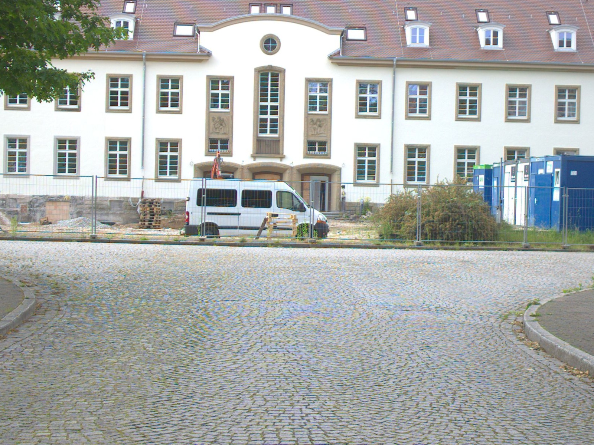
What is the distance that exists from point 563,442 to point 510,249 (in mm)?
29620

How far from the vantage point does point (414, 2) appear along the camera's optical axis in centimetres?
7897

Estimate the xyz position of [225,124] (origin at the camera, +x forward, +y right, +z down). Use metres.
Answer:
(75.05, -4.19, -5.75)

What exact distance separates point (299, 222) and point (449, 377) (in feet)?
108

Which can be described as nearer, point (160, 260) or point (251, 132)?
point (160, 260)

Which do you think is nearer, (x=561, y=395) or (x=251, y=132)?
(x=561, y=395)

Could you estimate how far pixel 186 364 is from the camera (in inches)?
445

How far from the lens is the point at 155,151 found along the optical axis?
75.0 meters

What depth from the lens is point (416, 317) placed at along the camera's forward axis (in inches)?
648

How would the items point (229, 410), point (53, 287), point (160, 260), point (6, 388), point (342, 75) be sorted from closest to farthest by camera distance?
point (229, 410) → point (6, 388) → point (53, 287) → point (160, 260) → point (342, 75)

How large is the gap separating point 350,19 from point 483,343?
65.1 metres

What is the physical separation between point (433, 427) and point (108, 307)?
9.82 metres

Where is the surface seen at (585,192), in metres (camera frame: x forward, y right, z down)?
(44.39, 10.09, -1.05)

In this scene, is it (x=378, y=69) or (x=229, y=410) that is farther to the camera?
(x=378, y=69)

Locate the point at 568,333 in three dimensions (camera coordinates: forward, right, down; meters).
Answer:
(14.56, 3.11, 1.27)

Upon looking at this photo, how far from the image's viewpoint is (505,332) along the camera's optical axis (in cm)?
1549

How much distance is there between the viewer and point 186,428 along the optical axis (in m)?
8.22

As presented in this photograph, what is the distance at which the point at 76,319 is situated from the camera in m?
16.0

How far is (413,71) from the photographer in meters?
75.1

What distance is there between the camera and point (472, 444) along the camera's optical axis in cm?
802

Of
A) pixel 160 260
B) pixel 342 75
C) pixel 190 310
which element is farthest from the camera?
pixel 342 75

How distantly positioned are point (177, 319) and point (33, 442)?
7686 mm

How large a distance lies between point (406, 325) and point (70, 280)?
8.68 metres
